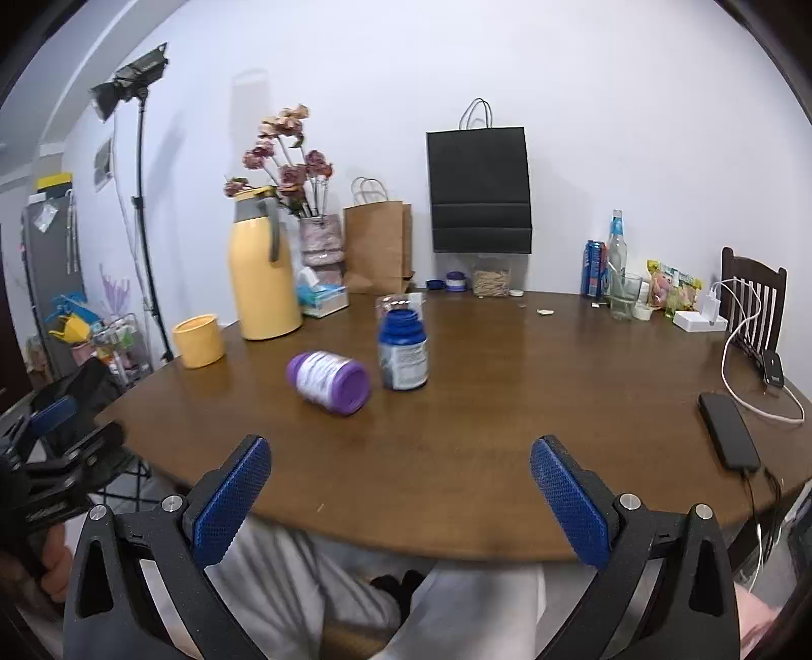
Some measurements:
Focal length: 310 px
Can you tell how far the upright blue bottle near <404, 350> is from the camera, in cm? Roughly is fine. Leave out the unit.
37

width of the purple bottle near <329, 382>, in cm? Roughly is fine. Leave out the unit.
6

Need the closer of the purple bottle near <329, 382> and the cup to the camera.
purple bottle

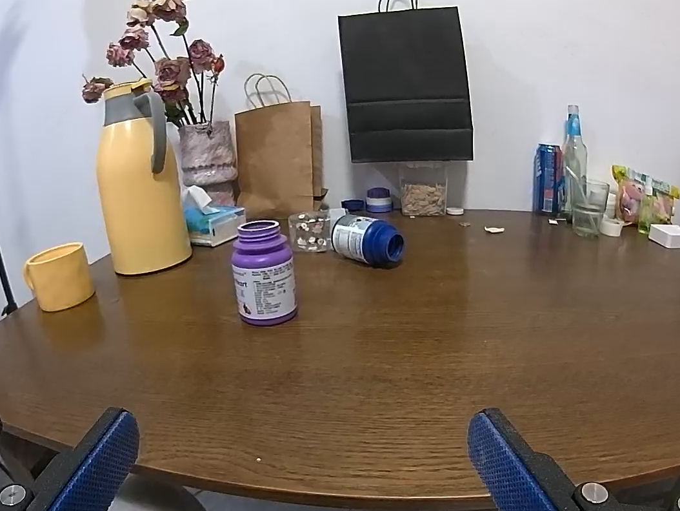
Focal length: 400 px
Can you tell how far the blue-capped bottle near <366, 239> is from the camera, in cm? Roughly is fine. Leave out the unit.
51

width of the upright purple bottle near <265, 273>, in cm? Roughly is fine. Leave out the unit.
6

